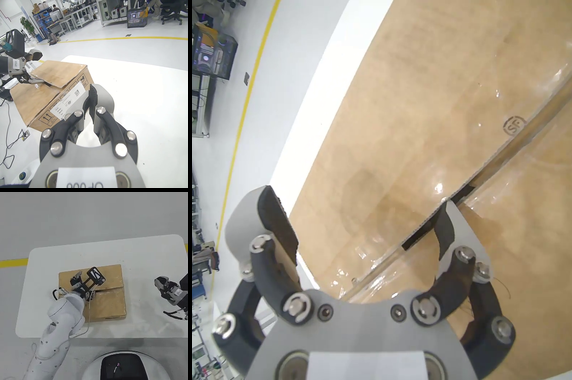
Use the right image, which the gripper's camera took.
sensor-to-box seen at (427, 107) distance: 0.12 meters
point-to-point distance the surface at (392, 189)–the box seen at (427, 107): 0.06 meters
the surface at (192, 276) depth: 3.48 meters
the surface at (203, 188) observed depth: 2.76 meters
